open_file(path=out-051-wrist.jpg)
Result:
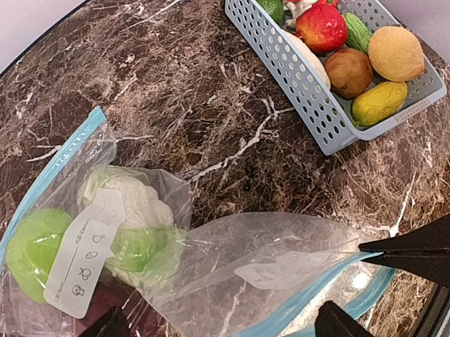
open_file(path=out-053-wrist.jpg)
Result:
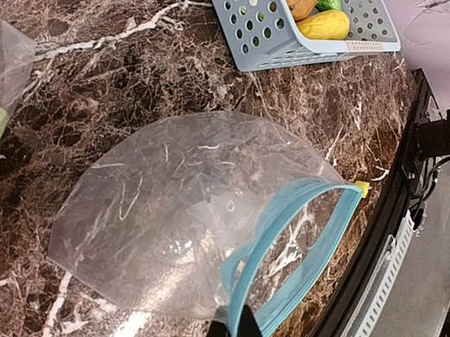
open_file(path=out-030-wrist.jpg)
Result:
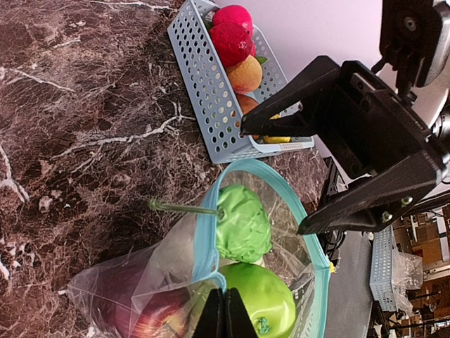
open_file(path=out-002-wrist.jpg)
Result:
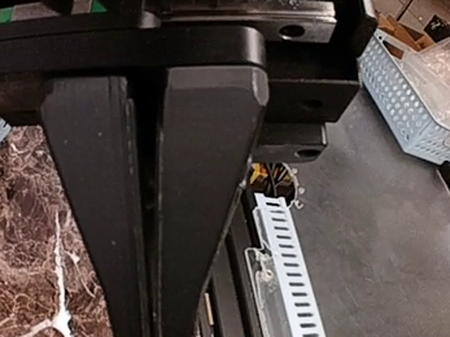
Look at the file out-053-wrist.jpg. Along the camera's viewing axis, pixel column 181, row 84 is 229 mm out.
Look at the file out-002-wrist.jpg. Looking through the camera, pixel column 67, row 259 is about 336 mm away.
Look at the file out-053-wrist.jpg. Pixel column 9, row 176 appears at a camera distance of 156 mm.
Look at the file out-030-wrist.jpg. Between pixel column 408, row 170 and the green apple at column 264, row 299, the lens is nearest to pixel column 408, row 170.
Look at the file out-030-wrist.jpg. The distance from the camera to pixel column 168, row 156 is 299 mm.
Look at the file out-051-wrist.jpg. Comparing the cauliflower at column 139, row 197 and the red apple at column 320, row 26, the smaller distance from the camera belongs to the cauliflower.
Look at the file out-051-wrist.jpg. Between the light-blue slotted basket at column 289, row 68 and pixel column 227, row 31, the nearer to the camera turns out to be the light-blue slotted basket at column 289, row 68.
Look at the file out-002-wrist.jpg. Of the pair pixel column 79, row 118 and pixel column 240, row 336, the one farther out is pixel column 240, row 336.
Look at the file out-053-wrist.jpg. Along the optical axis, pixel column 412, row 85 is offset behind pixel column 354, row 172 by 153 mm.
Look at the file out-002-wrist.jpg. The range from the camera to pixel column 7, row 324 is 279 mm.
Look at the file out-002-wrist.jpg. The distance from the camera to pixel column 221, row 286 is 383 mm.
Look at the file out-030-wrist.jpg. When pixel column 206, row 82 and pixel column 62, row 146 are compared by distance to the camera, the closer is pixel column 62, row 146.
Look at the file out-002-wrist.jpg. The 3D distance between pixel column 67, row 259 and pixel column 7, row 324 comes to 76 mm.
